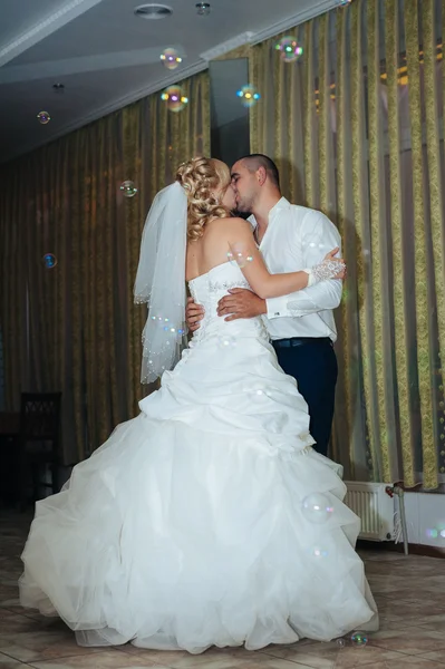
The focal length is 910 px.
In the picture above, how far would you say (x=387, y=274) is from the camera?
4965mm

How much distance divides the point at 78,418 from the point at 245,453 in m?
4.90

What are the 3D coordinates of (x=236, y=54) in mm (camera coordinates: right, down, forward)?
(94, -1824, 5887)

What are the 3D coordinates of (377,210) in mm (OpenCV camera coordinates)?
(850, -682, 4965)

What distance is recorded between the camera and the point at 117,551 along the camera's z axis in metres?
2.80

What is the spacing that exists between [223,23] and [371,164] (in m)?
1.36

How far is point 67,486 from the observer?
3.21m

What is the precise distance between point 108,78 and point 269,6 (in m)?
1.67

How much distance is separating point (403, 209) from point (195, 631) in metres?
2.92

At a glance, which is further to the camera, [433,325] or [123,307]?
[123,307]

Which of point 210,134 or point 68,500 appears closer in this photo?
point 68,500

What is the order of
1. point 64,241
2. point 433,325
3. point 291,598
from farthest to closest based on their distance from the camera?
point 64,241 > point 433,325 > point 291,598

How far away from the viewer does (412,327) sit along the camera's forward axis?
16.0 ft

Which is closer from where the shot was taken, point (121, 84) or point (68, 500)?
point (68, 500)

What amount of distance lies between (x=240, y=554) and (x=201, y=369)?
0.67 metres

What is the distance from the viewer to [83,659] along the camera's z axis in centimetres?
263

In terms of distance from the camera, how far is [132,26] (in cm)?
551

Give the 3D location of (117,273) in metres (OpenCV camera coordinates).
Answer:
(-0.86, -0.50, 7.40)

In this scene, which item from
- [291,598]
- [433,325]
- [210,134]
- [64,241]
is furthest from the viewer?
[64,241]

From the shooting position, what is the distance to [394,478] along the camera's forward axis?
4895 millimetres

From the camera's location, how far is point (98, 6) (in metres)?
5.20

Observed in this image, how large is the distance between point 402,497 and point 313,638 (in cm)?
212

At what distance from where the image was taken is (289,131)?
18.3 ft
